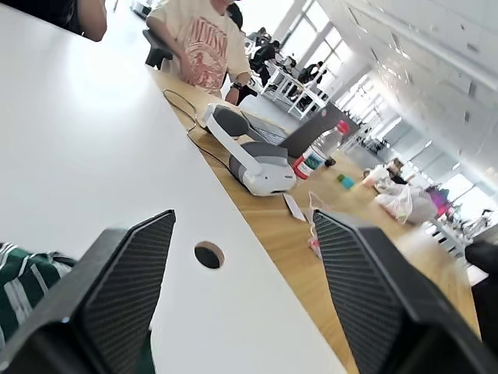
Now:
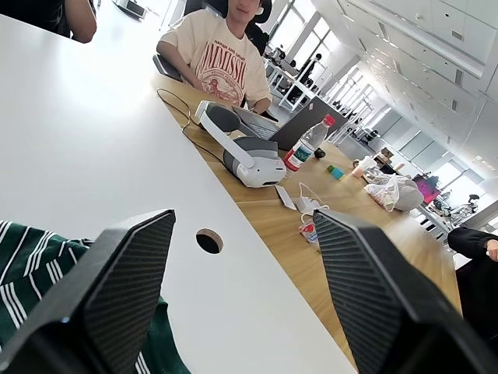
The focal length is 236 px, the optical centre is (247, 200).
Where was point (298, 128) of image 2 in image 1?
[308, 134]
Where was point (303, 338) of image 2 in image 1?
[310, 370]
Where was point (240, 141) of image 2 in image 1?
[248, 146]
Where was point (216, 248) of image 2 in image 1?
[217, 262]
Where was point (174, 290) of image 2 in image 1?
[166, 312]
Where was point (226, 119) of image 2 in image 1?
[233, 123]
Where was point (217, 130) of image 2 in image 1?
[224, 134]
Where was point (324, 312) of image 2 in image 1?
[334, 338]
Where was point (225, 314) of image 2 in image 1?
[223, 341]
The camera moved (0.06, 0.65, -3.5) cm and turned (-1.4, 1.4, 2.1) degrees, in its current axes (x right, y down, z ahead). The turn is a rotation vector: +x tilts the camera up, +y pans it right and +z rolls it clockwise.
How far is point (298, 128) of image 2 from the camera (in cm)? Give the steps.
Match in image 1: (308, 134)
Lens distortion: small
With the camera's turn undone = (308, 134) rotated by (1.4, -1.4, -2.1) degrees = (300, 126)
Parallax in x = 300 - 298 = 2 px, too small to triangulate
Estimated depth: about 81.9 cm
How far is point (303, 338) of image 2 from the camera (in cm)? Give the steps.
Match in image 1: (310, 370)
Lens distortion: small
With the camera's turn undone = (310, 370) rotated by (1.4, -1.4, -2.1) degrees = (309, 358)
Parallax in y = 358 - 338 = 20 px
Pixels from centre = 358 - 200 = 158 px
Depth = (focal length * move down - pixels from centre * move ahead) / parallax = (236 * 0.65 - 158 * (-3.5)) / 20 = (153.4 - (-553)) / 20 = 706.4 / 20 = 35.3 cm
